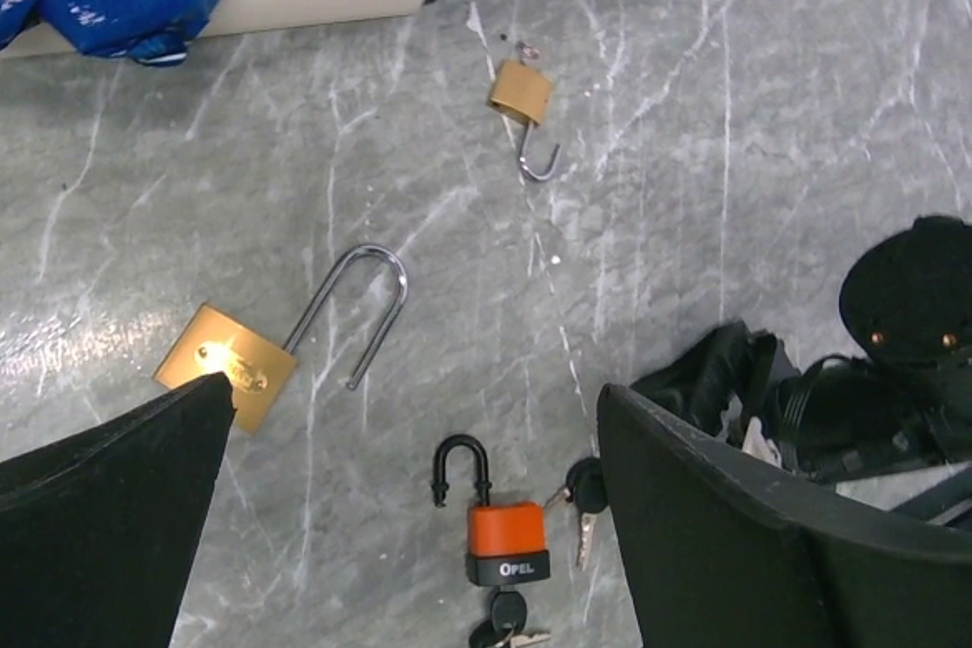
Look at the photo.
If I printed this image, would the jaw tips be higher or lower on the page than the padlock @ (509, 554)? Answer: higher
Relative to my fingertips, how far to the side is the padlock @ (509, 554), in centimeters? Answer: 4.5 right
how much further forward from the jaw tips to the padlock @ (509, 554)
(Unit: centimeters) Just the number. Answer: 4.8
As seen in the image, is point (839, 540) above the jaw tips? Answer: no
